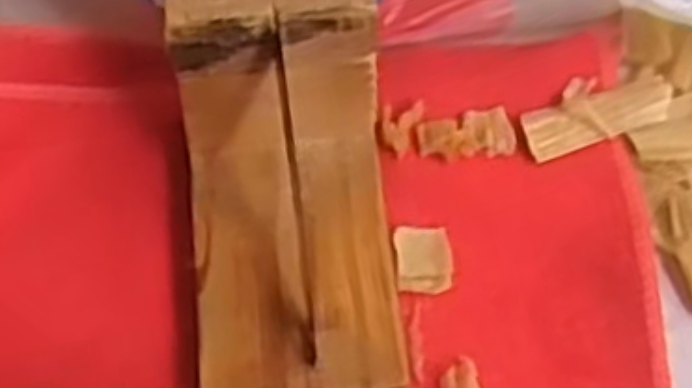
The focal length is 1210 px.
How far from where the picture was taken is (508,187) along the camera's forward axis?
1.298 feet

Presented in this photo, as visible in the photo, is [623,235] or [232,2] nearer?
[232,2]

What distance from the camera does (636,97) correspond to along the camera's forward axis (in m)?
0.408

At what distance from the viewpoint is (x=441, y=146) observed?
40.0cm

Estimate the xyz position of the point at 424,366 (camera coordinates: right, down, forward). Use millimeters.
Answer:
(23, 52, 364)

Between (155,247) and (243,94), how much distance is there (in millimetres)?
61

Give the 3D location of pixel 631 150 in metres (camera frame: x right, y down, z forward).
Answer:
(0.093, -0.014, 0.401)

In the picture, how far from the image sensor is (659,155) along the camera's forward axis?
402 millimetres

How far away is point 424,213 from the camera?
38.9cm

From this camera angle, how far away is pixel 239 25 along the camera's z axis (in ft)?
1.109

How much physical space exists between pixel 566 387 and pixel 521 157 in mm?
79

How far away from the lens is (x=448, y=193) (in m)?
0.393

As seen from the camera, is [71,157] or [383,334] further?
[71,157]

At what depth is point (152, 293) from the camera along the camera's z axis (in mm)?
379

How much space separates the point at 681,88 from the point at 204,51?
169 mm

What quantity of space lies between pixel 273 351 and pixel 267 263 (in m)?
0.028

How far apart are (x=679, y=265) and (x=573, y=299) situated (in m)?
0.035

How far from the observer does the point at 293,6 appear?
339 millimetres

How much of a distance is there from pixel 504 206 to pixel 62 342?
0.146 meters

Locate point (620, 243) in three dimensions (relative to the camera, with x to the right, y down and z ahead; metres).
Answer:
(0.085, 0.015, 0.381)
